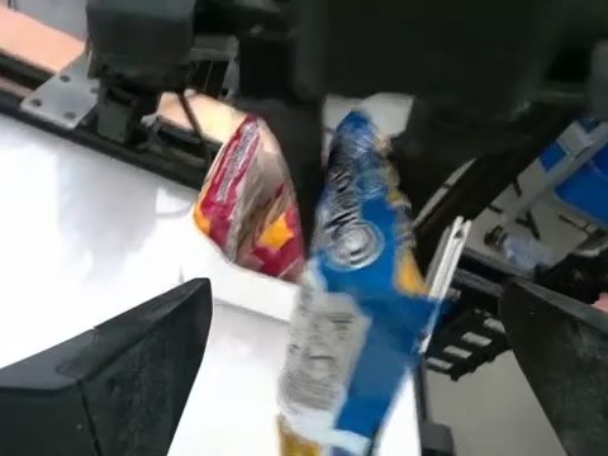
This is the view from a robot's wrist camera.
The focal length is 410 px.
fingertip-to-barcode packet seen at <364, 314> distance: 5 millimetres
